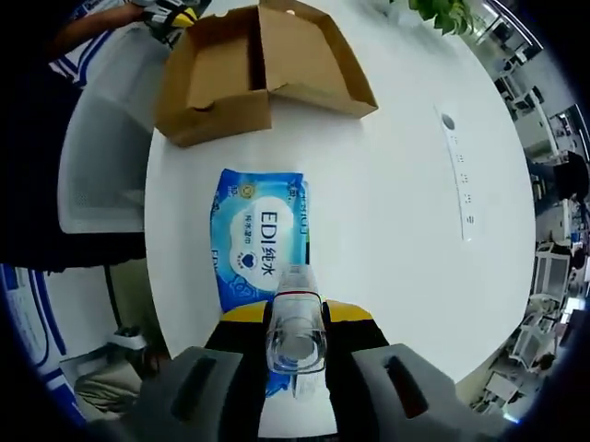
**Question:** Which is more close to camera, pixel (153, 220) or pixel (209, 110)?
**Answer:** Pixel (209, 110) is nearer.

**Question:** Looking at this photo, is pixel (418, 188) farther from the camera than pixel (200, 362)? Reply YES or NO.
**Answer:** YES

**Question:** Pixel (418, 188) is how far from pixel (153, 220)?
**Answer:** Around 43.9 centimetres.

**Question:** How far apart are pixel (187, 296) and pixel (257, 121) in real space, point to point?
**Answer:** roughly 28.0 centimetres

